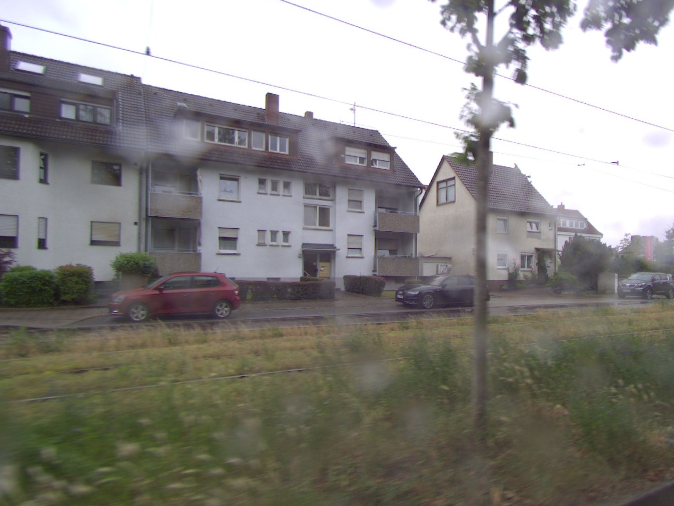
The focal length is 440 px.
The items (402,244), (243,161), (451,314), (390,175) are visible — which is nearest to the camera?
(451,314)

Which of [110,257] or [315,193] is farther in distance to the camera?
[315,193]

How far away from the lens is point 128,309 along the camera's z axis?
14.0 meters

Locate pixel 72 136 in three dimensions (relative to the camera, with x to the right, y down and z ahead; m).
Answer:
(-11.45, -4.88, 20.34)

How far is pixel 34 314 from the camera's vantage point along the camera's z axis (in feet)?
45.4

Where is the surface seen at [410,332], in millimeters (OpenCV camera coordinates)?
(1570, 1613, 9172)

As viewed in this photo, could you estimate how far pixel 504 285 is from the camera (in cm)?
3235

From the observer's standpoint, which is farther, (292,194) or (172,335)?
(292,194)

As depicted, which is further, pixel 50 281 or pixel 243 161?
pixel 243 161

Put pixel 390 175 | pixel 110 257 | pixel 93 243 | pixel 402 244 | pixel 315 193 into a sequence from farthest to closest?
pixel 402 244 > pixel 390 175 > pixel 315 193 > pixel 93 243 > pixel 110 257

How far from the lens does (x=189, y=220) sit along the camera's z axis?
80.6 ft

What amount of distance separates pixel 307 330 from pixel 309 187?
55.5ft

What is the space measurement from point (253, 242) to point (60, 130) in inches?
385

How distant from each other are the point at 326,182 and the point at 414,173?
6.49m

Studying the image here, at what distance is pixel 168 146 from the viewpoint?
22.6 meters

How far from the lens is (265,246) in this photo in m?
25.0

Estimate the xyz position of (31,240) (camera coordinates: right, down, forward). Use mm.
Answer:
(-12945, -502, 19975)

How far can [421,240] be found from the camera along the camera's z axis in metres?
39.1

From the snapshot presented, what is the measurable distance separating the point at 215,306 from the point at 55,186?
11.4 metres

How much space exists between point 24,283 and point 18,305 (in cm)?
72

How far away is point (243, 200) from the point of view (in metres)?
24.5

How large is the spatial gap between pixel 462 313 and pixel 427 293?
219 inches

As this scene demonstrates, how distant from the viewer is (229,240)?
80.4 feet
